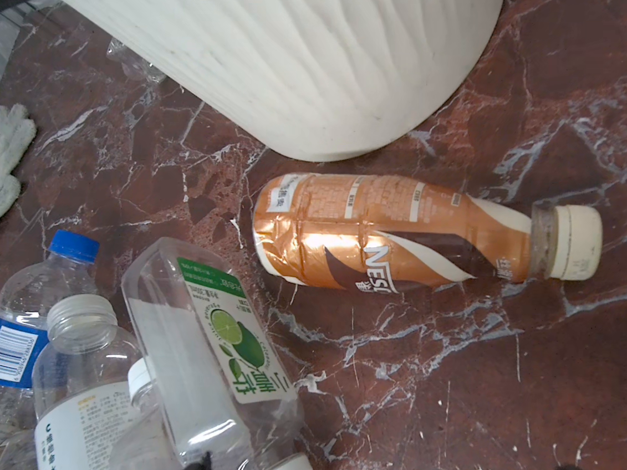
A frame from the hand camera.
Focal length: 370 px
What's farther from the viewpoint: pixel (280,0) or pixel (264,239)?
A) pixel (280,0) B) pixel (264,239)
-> B
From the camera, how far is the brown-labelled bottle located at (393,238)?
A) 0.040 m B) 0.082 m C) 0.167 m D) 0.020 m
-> C
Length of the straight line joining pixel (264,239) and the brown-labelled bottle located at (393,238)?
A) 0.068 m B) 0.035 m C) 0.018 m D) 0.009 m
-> A
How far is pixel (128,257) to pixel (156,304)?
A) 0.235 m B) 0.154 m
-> B
